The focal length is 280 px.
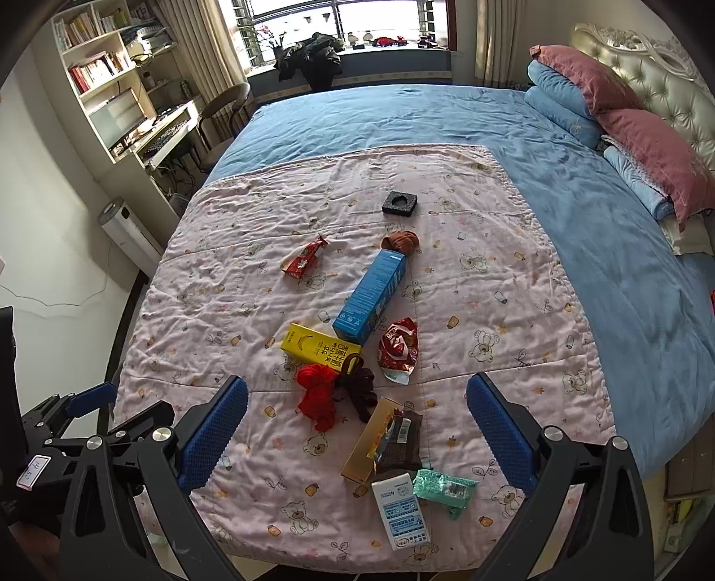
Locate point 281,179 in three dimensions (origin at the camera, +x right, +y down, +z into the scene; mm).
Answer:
(-228, -336, 765)

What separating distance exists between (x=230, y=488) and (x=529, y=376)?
20.55 inches

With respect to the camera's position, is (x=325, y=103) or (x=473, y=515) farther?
(x=325, y=103)

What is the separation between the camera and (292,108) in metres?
1.203

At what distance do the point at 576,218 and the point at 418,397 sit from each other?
25.38 inches

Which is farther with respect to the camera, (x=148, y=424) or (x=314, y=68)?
(x=314, y=68)

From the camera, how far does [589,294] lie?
43.1 centimetres

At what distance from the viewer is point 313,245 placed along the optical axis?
0.556m

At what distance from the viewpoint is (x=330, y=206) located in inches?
26.00

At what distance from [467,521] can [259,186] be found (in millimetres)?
940

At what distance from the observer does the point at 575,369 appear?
1.157 ft

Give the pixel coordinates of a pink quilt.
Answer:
(213, 285)

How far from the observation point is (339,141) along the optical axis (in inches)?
34.62

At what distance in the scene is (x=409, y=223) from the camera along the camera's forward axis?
592 mm

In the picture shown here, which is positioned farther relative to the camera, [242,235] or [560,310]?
[242,235]

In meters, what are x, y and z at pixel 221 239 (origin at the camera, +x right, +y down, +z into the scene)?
(-0.359, -0.138, 0.656)

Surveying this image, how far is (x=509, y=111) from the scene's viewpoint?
102.9 cm

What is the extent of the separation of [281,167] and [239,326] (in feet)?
1.866
